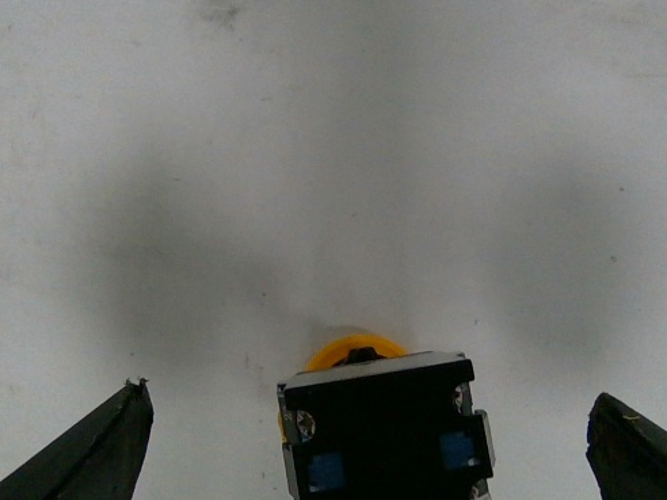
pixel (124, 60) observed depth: 17.5 cm
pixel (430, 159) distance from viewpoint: 17.3 cm
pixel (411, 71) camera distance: 17.7 cm
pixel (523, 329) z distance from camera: 16.6 cm
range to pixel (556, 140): 17.5 cm
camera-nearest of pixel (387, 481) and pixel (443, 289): Pixel (387, 481)
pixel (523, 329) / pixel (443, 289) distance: 2.7 cm
